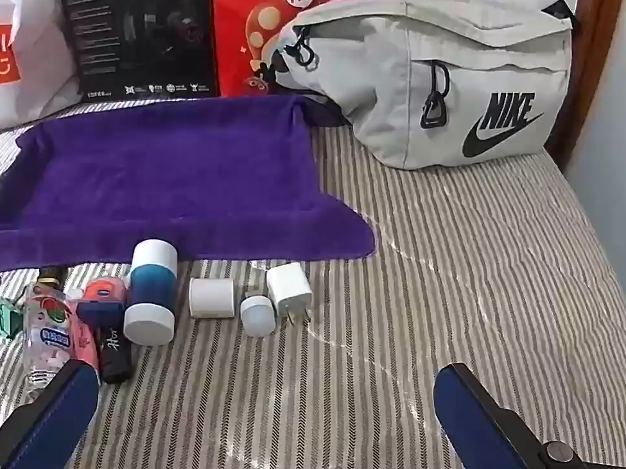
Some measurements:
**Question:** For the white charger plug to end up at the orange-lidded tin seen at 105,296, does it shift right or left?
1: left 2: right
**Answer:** 1

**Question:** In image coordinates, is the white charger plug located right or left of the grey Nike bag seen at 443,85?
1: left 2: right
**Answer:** 1

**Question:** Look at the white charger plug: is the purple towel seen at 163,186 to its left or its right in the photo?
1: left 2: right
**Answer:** 1

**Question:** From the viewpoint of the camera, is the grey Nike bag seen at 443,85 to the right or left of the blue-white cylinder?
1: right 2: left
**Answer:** 1

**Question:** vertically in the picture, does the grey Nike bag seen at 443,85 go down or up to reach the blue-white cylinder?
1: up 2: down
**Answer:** 2

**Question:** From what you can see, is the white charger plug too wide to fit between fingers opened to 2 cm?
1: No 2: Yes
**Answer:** 2

